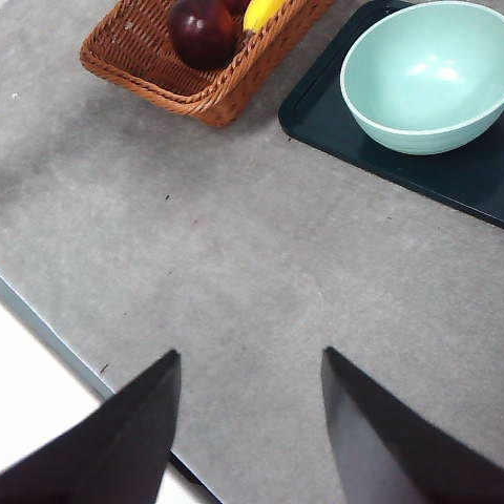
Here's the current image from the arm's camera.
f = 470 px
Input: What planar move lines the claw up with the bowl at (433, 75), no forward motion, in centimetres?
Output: 14.7 centimetres to the right; 6.5 centimetres up
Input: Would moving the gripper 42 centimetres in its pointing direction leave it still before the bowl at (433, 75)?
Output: No
